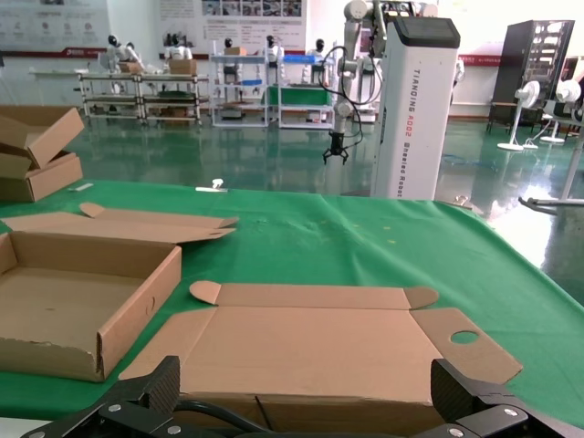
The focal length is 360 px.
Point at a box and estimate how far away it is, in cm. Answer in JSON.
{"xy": [307, 358], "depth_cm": 31.2}
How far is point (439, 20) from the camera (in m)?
1.473
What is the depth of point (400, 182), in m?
1.565
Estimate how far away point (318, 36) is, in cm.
542.6
